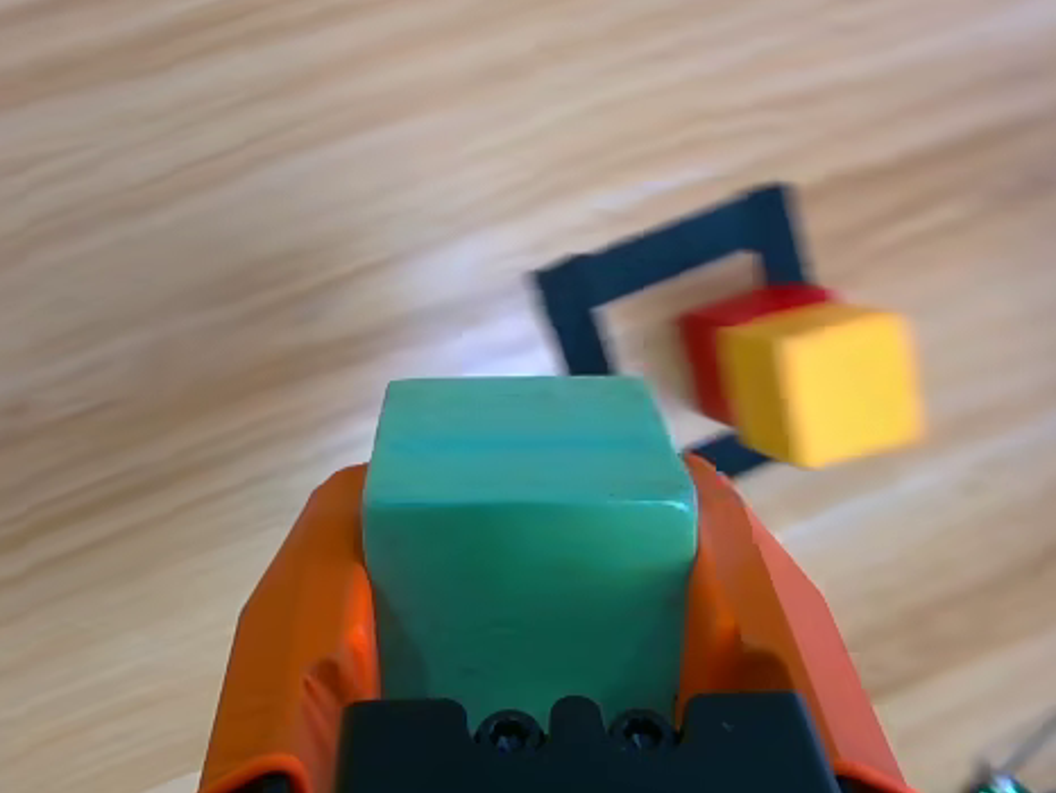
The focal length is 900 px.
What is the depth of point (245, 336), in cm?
30.5
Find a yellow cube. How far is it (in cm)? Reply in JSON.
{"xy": [821, 390], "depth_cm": 25.5}
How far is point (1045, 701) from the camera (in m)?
0.39
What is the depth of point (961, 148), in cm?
33.4
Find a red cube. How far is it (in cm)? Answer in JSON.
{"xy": [701, 327], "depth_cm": 31.2}
